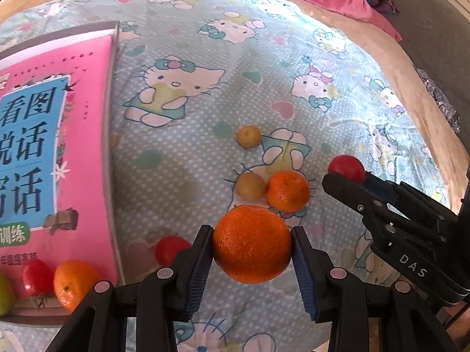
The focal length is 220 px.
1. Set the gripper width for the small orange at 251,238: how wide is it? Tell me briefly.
Probably around 39mm.
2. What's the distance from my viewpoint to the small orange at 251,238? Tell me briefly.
About 99mm from the camera.
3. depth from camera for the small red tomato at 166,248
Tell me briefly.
142mm from the camera.
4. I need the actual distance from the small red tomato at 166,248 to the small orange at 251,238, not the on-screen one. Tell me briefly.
My estimate is 79mm.
